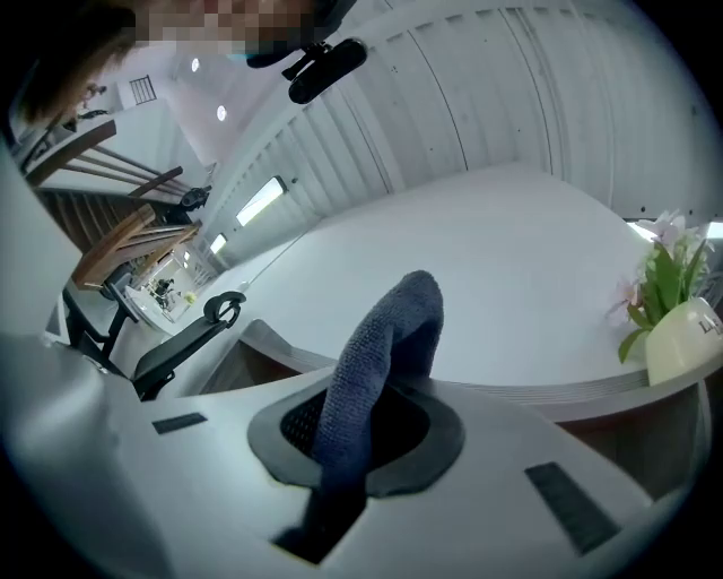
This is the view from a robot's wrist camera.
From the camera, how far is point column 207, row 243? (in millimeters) ~2872 millimeters.
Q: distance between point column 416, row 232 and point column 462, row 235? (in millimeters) ~182 millimeters.
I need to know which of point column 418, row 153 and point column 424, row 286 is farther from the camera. Point column 418, row 153.
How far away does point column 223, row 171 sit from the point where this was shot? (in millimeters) ~1569 millimeters.
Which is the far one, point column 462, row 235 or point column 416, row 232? Point column 416, row 232.
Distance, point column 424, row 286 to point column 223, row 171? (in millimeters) ~2753 millimeters.
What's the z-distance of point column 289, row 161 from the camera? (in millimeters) ~1339 millimeters.
